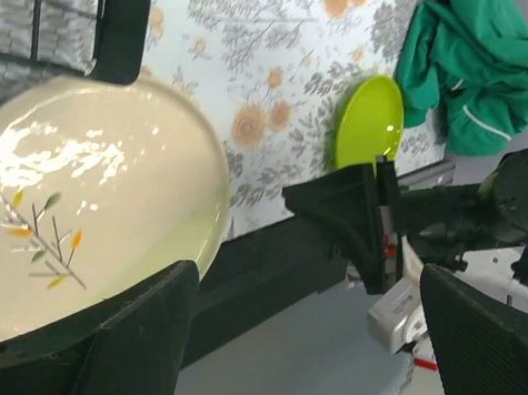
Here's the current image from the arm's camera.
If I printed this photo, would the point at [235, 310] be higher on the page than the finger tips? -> no
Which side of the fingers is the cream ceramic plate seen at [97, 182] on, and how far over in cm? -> left: 15.0 centimetres
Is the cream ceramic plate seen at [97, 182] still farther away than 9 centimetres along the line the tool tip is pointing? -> yes
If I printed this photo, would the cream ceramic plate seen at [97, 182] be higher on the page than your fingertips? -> yes
